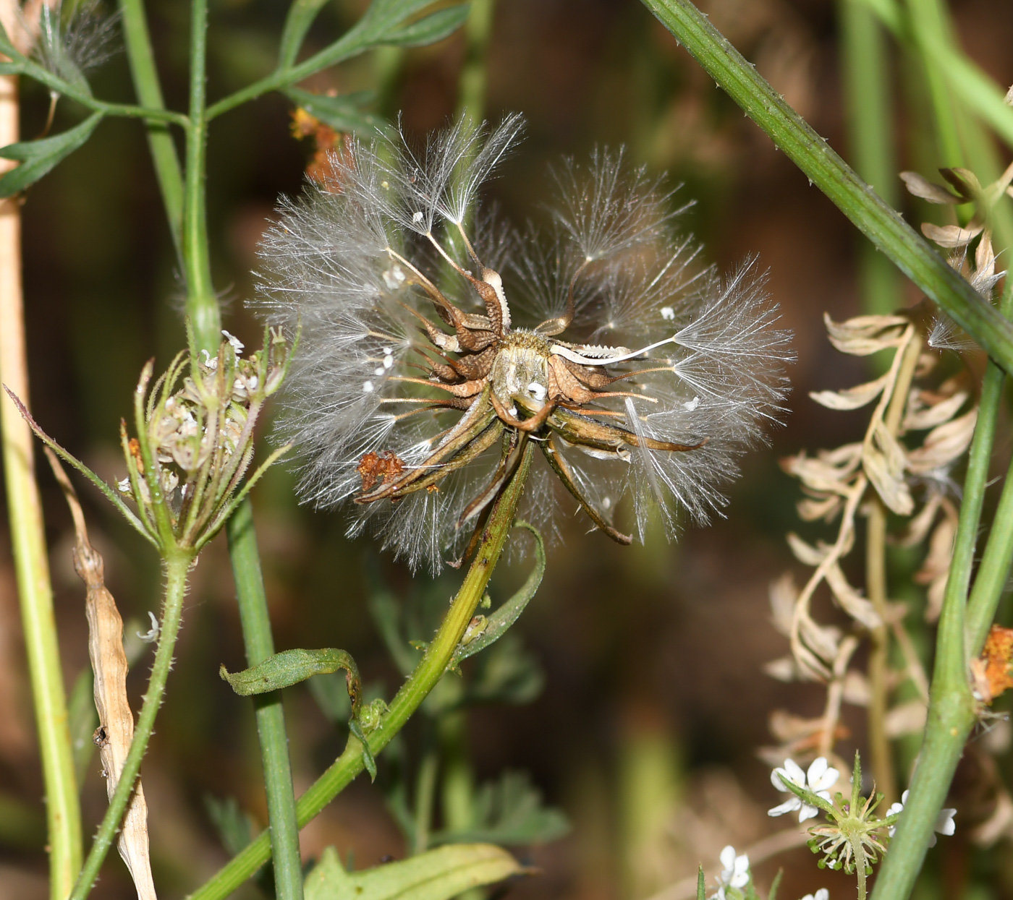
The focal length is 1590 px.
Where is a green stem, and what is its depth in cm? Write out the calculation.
Location: (143, 722)
Edge pixels: (82, 898), (189, 555)
Apparent size = sqrt((189 - 82)^2 + (898 - 555)^2) = 359 px
Physical size: about 2.5 cm
Distance = focal length * physical size / apparent size = 1590 * 2.5 / 359 = 11.1 cm
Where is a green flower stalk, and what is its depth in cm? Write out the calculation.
Location: (182, 496)
Edge pixels: (81, 897), (227, 334)
Apparent size = sqrt((227 - 81)^2 + (897 - 334)^2) = 582 px
Physical size: about 4.1 cm
Distance = focal length * physical size / apparent size = 1590 * 4.1 / 582 = 11.2 cm
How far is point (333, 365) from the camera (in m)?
0.129
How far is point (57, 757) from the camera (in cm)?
12.8
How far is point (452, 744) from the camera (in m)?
0.168
